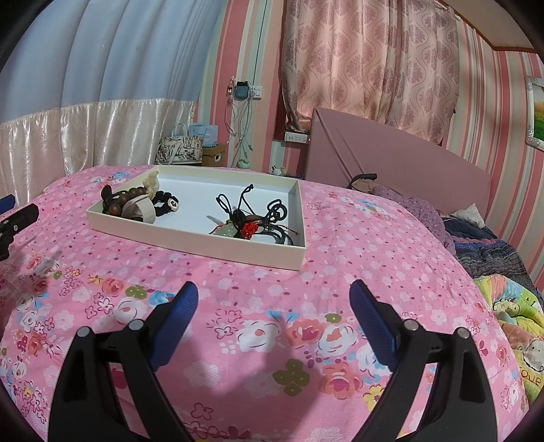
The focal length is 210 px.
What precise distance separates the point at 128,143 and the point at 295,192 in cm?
76.2

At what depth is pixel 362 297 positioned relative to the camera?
93 mm

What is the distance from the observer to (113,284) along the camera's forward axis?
169 mm

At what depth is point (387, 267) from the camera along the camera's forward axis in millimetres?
253

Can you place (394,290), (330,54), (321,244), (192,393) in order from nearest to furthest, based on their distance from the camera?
(192,393)
(394,290)
(321,244)
(330,54)

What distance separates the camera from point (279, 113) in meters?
1.222

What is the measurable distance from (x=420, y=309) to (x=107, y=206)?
1.491ft

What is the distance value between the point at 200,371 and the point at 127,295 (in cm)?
10.9

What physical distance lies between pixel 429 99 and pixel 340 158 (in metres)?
0.933

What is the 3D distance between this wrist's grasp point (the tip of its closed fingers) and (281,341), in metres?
0.068

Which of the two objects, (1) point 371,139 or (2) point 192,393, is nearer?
(2) point 192,393

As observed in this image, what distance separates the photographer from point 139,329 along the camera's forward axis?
0.062 m

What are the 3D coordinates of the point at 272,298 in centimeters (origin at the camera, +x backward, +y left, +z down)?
(-19.9, 0.0, 7.4)

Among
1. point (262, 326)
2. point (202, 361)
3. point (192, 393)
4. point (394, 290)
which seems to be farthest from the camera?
point (394, 290)

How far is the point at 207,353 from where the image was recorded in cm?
13.5

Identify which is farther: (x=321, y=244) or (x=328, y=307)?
(x=321, y=244)

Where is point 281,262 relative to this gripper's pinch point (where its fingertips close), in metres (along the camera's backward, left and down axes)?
(-0.106, -0.009, 0.008)

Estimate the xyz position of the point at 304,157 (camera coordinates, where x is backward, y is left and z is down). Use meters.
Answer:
(-1.348, -0.213, -0.441)

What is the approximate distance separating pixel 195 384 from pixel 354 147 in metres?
1.367

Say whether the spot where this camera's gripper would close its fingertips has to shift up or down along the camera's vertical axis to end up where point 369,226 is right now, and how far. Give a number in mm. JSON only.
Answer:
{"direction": "up", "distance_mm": 30}

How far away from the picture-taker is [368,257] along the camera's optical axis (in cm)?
27.0

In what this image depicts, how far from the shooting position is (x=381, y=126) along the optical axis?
116.5cm

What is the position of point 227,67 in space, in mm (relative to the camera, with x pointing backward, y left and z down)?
(-1074, 298, -1021)

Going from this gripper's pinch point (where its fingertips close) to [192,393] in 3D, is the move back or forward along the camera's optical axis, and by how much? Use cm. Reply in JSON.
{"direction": "back", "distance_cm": 2.7}

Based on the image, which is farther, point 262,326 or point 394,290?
point 394,290

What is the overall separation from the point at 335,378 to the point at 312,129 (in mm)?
1273

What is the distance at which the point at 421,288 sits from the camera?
217mm
